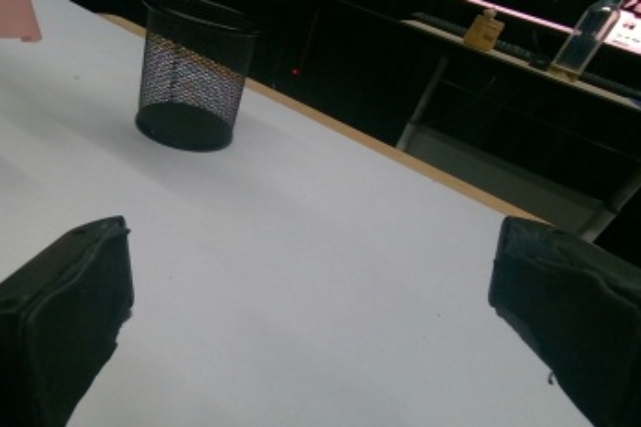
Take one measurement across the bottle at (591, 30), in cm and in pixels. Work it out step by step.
Real span ≈ 7.5 cm
Edges: (578, 21), (602, 37)
Apparent span = sqrt((602 - 578)^2 + (37 - 21)^2) = 29 px
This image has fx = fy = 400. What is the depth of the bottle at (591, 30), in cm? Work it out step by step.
Depth = focal length * real span / apparent span = 400 * 7.5 / 29 = 103.4 cm
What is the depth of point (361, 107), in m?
1.734
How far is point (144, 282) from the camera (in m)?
0.197
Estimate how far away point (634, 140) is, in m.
1.360
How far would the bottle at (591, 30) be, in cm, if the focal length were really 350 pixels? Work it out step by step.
Depth = focal length * real span / apparent span = 350 * 7.5 / 29 = 90.5 cm
